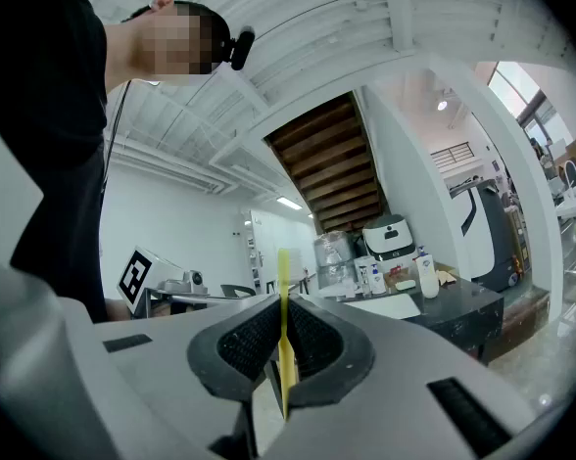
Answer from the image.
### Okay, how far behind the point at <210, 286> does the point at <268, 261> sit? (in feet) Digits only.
3.7

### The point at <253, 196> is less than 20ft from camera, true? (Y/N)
Y.

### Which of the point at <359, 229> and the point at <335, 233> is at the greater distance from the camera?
point at <359, 229>

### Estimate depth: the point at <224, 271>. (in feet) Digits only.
7.5

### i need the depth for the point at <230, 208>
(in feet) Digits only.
8.9

